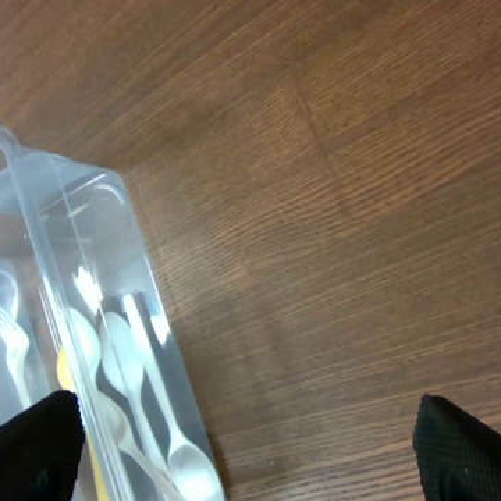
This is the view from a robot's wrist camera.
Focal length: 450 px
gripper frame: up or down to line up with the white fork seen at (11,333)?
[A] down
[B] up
A

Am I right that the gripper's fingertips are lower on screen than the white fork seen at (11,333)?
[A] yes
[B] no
A

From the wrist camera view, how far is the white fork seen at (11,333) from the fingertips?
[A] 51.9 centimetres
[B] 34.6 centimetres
B

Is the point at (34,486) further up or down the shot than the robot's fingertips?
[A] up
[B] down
B

